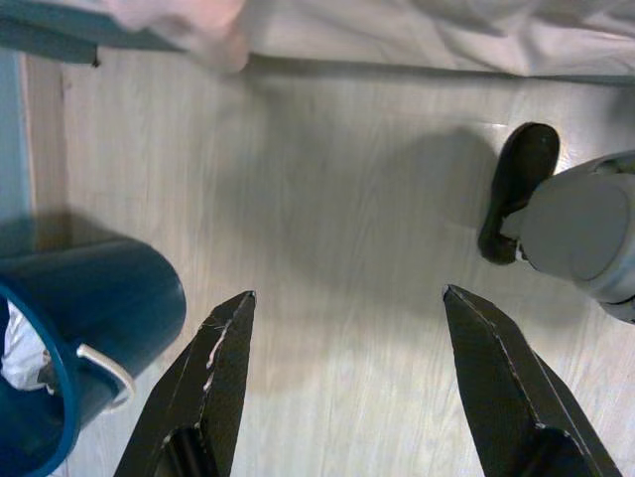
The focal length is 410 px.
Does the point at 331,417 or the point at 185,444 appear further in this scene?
the point at 331,417

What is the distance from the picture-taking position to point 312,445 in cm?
74.1

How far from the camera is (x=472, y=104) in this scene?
548 millimetres

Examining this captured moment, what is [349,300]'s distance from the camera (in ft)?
2.148

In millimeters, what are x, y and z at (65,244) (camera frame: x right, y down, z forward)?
(-461, 12, 723)

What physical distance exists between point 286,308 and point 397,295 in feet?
0.626

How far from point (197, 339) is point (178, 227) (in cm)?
66.2

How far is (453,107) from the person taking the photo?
0.555 metres

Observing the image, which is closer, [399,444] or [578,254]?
[578,254]

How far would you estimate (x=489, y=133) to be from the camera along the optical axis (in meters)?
0.550

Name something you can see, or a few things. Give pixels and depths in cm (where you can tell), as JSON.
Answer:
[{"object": "floor", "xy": [337, 229], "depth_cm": 63.4}, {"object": "blue bin", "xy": [90, 329]}]

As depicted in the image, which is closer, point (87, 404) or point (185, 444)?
point (185, 444)

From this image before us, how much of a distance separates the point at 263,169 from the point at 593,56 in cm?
45.9

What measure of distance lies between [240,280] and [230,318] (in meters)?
0.621

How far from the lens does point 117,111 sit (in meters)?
0.698

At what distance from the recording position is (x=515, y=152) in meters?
0.527

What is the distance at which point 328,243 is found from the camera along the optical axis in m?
0.643

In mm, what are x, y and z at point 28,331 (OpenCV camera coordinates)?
(-372, 118, 508)
